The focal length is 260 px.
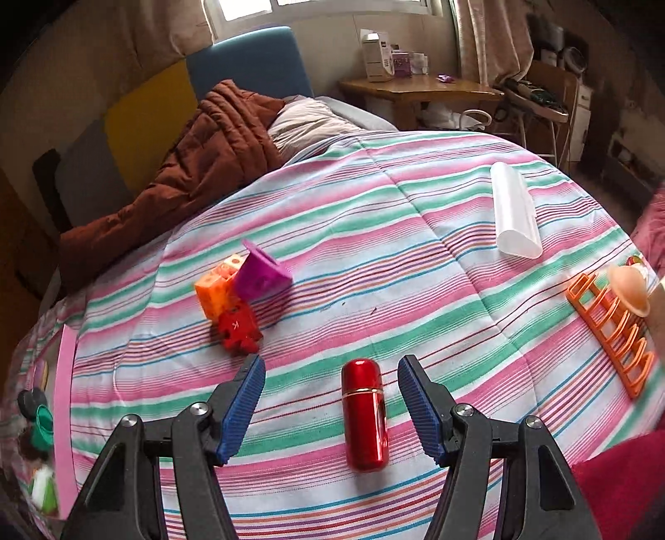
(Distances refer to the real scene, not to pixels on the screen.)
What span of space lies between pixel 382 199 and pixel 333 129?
0.25 metres

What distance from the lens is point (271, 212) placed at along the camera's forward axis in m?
0.31

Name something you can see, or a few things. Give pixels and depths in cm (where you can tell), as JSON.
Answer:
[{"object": "red capsule", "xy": [365, 416], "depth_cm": 13.4}, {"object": "tube", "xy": [513, 212], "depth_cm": 20.2}, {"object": "bed", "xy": [416, 233], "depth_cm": 24.2}, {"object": "rack", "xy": [611, 328]}]

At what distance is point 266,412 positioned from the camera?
0.17 m

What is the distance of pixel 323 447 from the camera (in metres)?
0.14

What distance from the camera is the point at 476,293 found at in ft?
0.62

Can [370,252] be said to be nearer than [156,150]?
Yes

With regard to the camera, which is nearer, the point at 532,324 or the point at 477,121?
the point at 532,324

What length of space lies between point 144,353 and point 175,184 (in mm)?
279

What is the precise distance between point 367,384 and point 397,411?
32mm

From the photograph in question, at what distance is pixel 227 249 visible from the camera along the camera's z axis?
0.933ft

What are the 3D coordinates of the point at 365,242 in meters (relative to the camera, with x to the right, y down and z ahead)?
(0.034, -0.047, 0.249)

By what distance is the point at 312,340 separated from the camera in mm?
197

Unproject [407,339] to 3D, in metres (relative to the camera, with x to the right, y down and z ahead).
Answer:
(0.057, 0.036, 0.181)

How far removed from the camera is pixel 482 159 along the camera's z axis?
31.2 centimetres

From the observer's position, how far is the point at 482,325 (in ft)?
0.56

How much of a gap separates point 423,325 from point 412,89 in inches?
31.47
